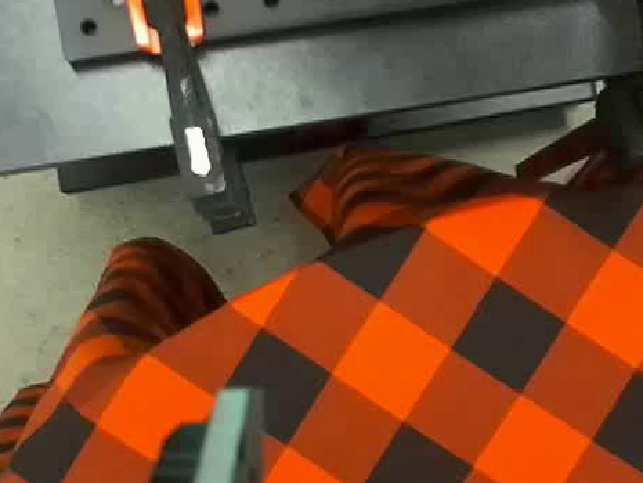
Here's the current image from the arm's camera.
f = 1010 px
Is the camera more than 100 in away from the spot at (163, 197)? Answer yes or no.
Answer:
no
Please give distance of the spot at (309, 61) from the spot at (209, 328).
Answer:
5.3 in
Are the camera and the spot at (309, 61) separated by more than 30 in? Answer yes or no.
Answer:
no
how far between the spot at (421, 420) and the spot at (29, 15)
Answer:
10.4 in
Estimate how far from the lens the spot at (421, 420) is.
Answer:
19.3 in
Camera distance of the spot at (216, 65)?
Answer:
18.9 in
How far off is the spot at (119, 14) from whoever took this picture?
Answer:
18.4 in
